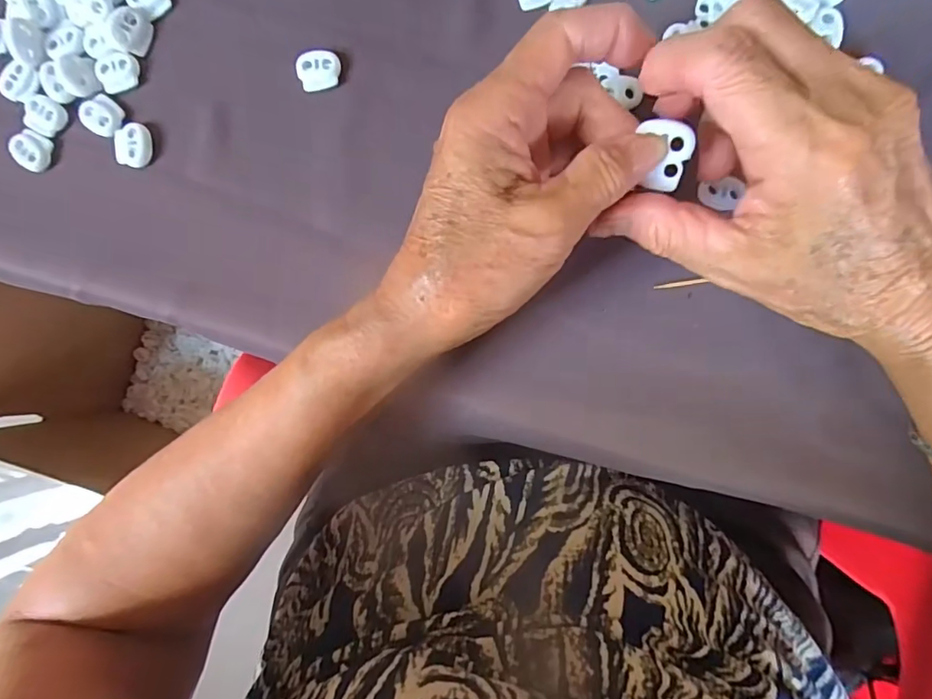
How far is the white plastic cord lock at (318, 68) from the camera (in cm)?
26.7
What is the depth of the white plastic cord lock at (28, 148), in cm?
28.0
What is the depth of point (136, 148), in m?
0.274
